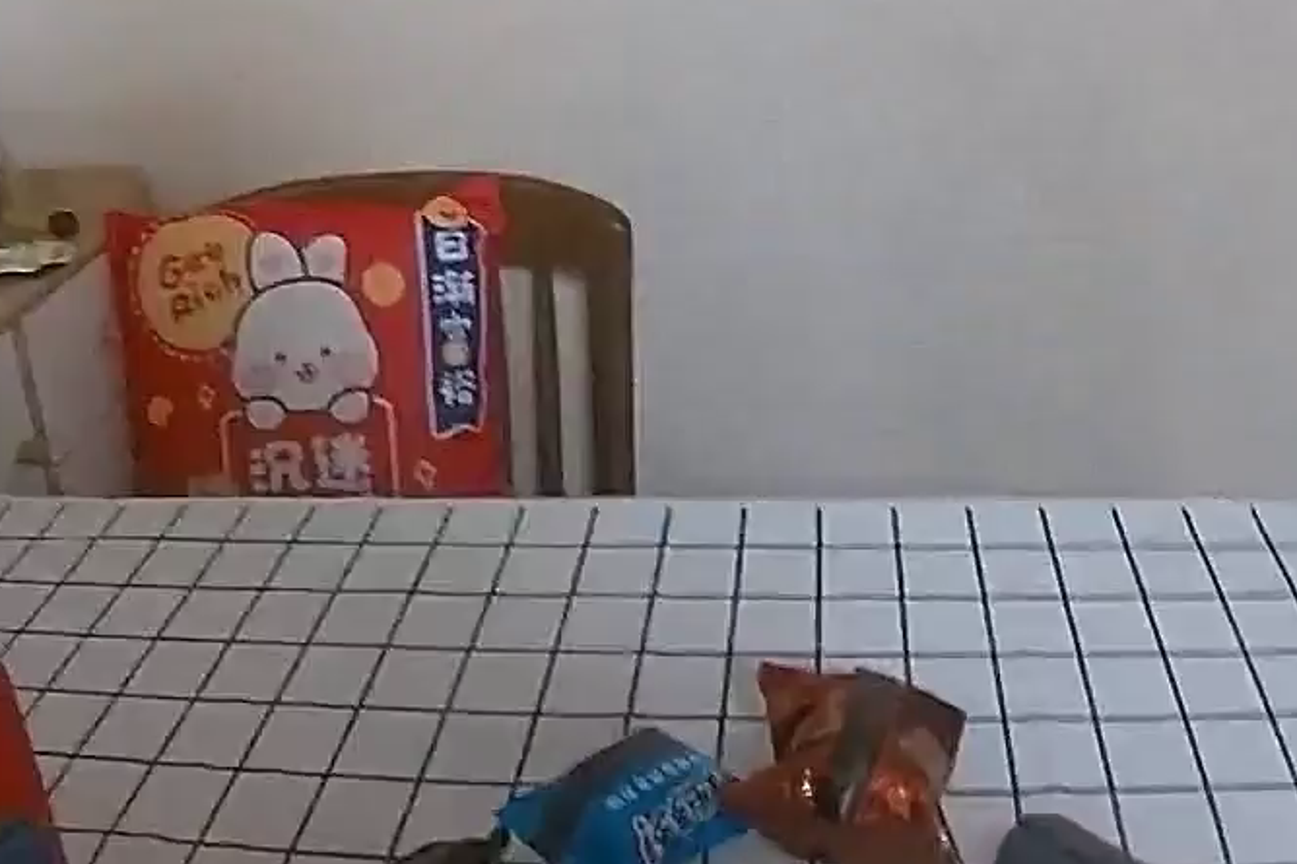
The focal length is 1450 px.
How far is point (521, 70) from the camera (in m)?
1.26
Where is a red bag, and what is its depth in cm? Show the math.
Position in the image: (296, 346)
Edge pixels: (123, 340), (500, 337)
Span in the image = √((500 - 123)² + (340 - 337)²) = 377 px
True span ≈ 33.3 cm
Depth = focal length × true span / span in the image = 1450 × 33.3 / 377 = 128.1 cm
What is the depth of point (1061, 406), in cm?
132.8
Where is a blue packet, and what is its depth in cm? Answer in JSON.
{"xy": [631, 810], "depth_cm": 46.4}
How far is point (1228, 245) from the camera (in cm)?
123.8
